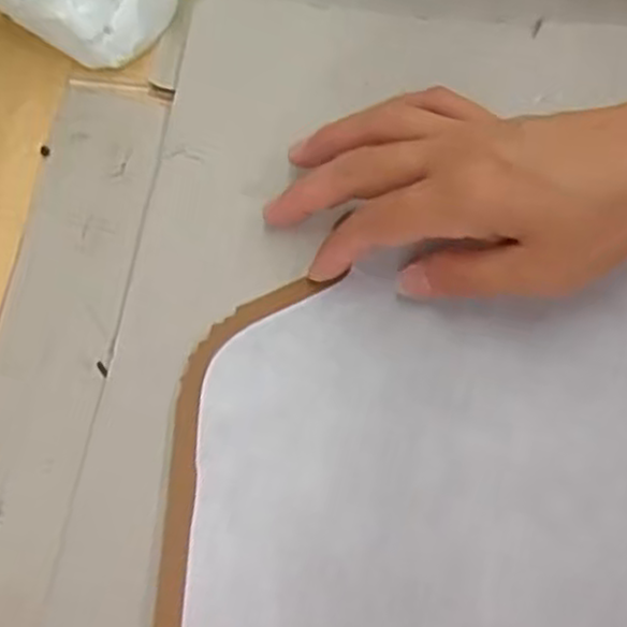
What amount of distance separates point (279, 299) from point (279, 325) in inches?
0.49

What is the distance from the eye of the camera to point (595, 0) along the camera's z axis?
372 millimetres

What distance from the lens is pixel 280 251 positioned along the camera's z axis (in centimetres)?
35.2

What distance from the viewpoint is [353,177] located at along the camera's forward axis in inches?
12.59

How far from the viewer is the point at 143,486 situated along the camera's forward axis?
1.078ft

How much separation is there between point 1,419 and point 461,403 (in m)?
0.188

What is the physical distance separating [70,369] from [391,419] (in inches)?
5.39

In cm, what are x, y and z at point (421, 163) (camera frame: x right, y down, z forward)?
(4.1, -5.7, 30.4)

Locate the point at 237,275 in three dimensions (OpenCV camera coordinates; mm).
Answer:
(-32, -16, 352)

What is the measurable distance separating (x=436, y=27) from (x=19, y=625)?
314 mm

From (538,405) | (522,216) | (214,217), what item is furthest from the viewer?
(214,217)

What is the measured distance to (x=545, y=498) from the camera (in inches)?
11.69

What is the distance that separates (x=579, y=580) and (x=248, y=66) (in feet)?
0.887

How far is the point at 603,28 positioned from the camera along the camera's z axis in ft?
1.176

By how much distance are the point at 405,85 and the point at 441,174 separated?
92mm

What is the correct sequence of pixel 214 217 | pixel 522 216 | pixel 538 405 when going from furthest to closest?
pixel 214 217
pixel 538 405
pixel 522 216

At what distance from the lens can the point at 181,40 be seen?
395 mm

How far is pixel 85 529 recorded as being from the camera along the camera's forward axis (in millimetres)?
328

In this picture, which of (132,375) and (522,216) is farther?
(132,375)

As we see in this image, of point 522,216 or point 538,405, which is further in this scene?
point 538,405

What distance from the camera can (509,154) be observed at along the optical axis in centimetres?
28.4

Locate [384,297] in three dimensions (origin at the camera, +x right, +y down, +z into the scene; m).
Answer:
(0.031, -0.006, 0.336)

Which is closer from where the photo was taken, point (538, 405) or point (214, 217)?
point (538, 405)
